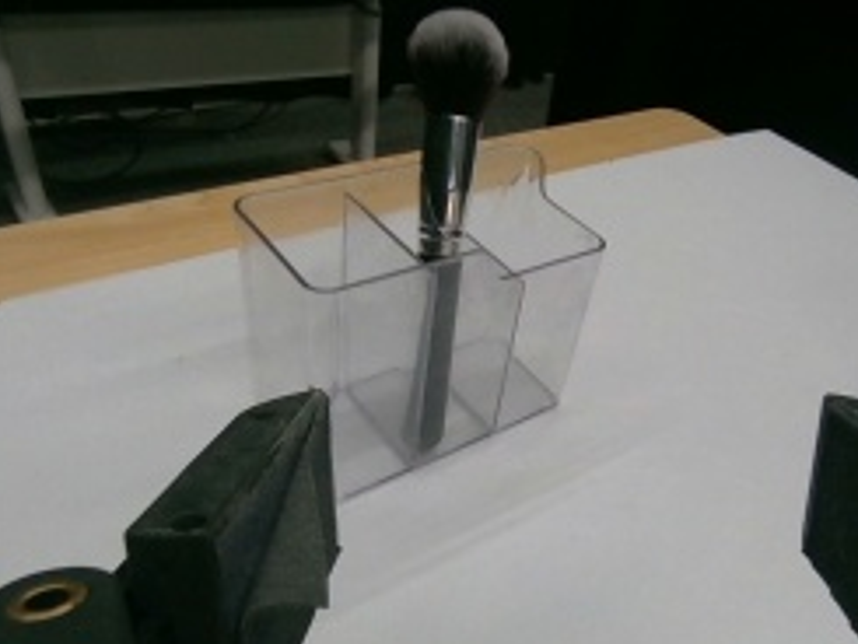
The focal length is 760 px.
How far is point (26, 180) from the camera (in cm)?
145.7
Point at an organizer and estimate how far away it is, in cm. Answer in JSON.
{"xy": [330, 330], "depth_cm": 23.4}
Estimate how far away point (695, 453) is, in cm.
34.7
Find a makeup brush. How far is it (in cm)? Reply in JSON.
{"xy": [457, 50], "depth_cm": 26.3}
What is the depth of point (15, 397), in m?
0.307
